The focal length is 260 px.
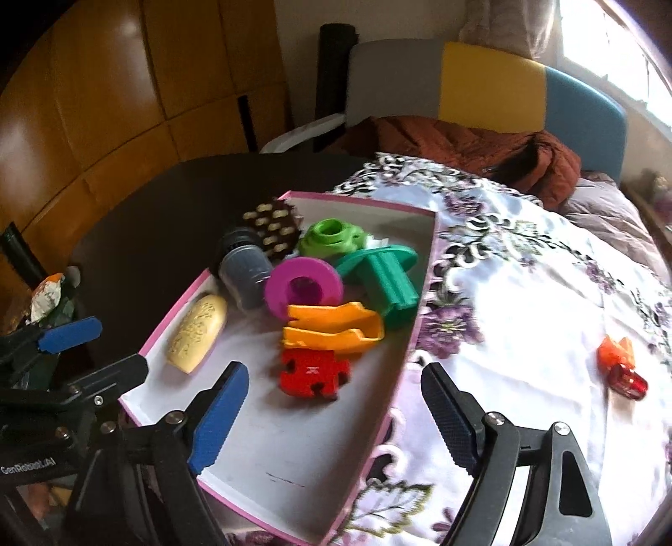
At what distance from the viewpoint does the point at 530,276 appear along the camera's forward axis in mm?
222

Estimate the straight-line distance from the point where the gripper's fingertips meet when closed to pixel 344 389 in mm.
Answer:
50

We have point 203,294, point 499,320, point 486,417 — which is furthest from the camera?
point 203,294

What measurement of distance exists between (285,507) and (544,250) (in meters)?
0.38

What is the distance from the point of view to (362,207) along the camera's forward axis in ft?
0.93

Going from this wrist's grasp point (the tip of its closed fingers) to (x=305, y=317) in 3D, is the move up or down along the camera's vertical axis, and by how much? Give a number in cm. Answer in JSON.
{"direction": "up", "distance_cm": 2.0}

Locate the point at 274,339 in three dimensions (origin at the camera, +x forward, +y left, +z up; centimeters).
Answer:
(20.1, 4.8, -3.7)

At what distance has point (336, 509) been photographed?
0.12 m

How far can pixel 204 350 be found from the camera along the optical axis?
6.97 inches

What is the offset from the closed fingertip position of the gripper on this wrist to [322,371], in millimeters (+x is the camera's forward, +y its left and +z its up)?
(34, 9, -14)

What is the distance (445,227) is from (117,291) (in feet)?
1.47

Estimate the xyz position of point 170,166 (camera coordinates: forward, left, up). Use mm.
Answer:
(779, 649, 505)

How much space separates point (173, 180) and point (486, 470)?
0.76m

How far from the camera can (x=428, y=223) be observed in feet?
0.83

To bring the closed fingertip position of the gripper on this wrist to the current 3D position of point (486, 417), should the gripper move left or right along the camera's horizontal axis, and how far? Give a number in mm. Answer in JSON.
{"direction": "right", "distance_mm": 47}

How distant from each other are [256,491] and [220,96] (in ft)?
4.25

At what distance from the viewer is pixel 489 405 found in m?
0.15

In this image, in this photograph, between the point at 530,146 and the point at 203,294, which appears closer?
the point at 203,294

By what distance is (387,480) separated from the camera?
0.12m

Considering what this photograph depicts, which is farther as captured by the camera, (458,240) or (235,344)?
(458,240)

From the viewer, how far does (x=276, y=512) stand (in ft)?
0.38

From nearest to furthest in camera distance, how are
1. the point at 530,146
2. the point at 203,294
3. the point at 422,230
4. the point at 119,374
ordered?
1. the point at 119,374
2. the point at 203,294
3. the point at 422,230
4. the point at 530,146

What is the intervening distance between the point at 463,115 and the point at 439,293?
815 mm

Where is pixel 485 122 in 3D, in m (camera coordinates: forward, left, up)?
(0.611, -0.505, 0.573)

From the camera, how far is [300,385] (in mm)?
158

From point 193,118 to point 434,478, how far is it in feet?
4.05
